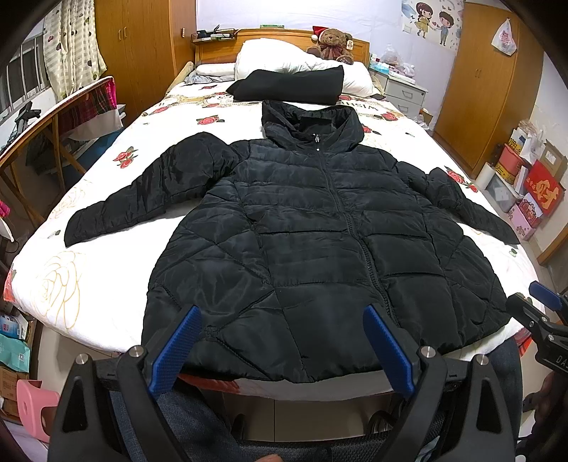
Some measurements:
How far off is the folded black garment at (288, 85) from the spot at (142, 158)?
Approx. 71.3 cm.

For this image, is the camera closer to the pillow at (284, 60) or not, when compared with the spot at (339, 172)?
No.

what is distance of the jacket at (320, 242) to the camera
Approx. 26.7 cm.

